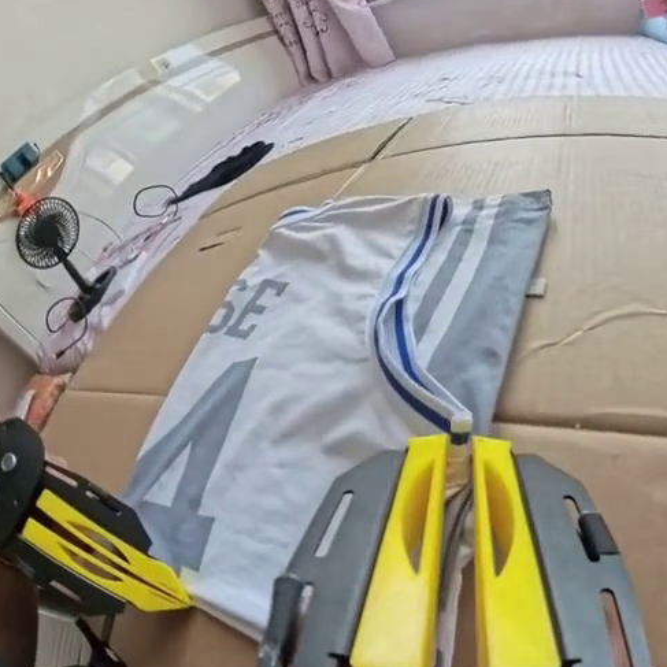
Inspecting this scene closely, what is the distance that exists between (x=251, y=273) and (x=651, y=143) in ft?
2.307

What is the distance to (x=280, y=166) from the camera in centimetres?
122.6

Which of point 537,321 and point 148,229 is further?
point 148,229

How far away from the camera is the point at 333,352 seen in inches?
15.78

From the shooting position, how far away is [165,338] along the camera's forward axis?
0.703 metres

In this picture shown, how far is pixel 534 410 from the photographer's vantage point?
0.259m

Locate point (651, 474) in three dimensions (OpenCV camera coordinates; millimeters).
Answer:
(206, 83, 180)

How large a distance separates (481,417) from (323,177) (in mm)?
802

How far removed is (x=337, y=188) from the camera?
810 mm

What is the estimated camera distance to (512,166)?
0.577m

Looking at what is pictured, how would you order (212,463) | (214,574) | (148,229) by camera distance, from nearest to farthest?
1. (214,574)
2. (212,463)
3. (148,229)

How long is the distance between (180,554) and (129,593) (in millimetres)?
73

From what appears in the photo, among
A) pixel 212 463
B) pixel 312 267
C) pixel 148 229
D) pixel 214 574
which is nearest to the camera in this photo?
pixel 214 574

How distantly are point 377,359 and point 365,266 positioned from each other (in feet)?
0.565

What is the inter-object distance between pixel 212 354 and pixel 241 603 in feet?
1.087

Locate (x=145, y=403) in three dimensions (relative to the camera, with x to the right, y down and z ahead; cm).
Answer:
(-29.7, 8.9, 58.1)

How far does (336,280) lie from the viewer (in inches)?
19.44

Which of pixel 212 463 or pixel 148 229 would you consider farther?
pixel 148 229

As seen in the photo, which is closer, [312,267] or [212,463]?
[212,463]

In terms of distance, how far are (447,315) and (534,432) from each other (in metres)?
0.142

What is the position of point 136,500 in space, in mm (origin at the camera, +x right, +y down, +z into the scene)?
(-254, 180, 426)

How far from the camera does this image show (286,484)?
1.061 feet

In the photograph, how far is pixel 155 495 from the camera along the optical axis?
1.363 feet
